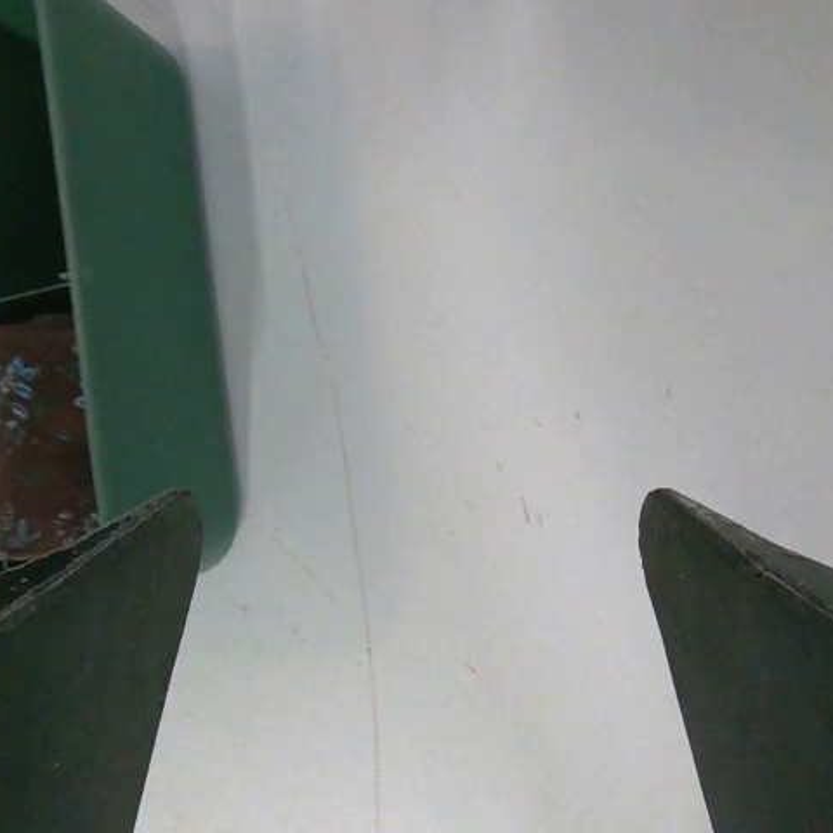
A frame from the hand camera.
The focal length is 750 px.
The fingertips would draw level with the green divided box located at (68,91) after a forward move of 13.8 cm.
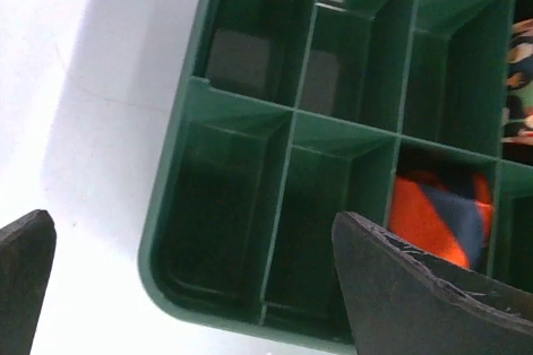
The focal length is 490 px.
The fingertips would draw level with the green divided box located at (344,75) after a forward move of 18.9 cm.
